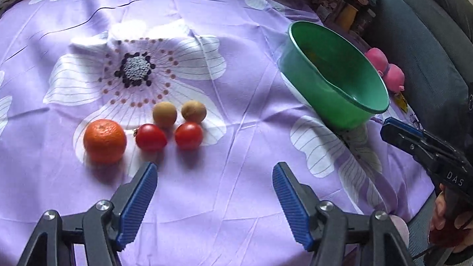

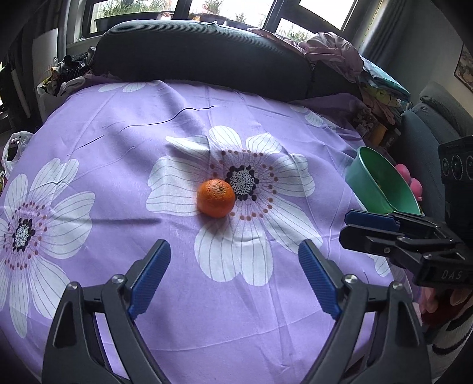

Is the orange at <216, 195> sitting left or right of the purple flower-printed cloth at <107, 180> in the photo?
right
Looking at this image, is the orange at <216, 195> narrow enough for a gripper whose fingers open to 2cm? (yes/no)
no
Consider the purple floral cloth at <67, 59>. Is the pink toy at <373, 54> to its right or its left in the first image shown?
right
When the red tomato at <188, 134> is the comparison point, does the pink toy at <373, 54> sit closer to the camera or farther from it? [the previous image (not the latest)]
farther
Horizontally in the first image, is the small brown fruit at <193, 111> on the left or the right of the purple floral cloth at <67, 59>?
right
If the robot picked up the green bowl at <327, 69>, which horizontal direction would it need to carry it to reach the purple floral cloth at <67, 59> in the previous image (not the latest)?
left
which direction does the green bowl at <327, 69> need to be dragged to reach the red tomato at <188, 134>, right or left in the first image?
left
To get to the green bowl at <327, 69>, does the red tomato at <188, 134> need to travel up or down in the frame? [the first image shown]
up
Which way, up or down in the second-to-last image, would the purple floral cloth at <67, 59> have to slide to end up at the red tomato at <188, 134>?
down
